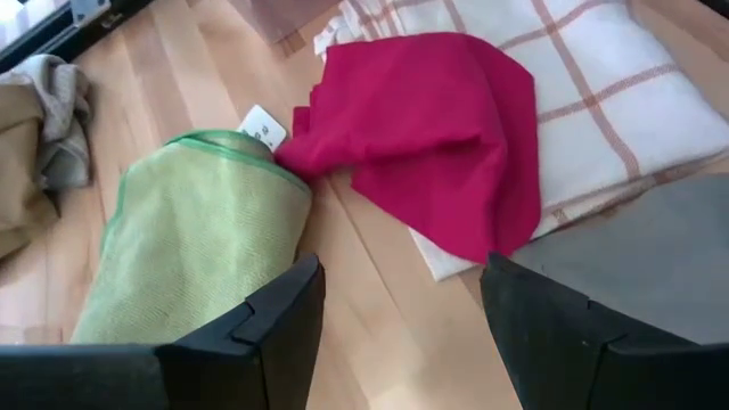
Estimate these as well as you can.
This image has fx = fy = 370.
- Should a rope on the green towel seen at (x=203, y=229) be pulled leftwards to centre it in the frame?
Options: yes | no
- no
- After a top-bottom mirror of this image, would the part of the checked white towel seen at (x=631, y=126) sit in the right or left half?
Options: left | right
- right
